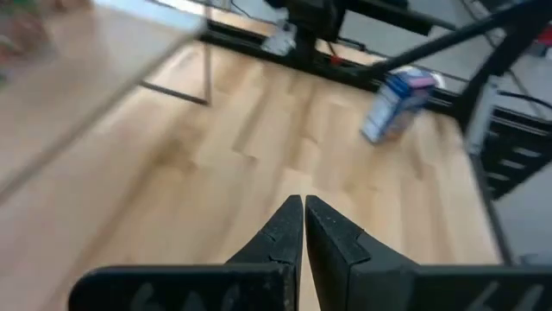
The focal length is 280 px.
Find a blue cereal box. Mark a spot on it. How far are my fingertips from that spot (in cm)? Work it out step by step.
Where the fingertips would meet: pixel (304, 207), depth: about 11.0 cm
Blue cereal box: pixel (405, 92), depth: about 41.0 cm
Ahead = object depth - fingertip depth = 41.0 - 11.0 = 30.0 cm
Right of the fingertips: about 17.7 cm
Down from the fingertips: about -11.6 cm
Total distance = sqrt(ahead^2 + right^2 + down^2) = sqrt(30.0^2 + 17.7^2 + (-11.6)^2) = 36.7 cm
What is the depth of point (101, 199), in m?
0.334
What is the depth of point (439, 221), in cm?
40.5
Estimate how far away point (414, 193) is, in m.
0.433
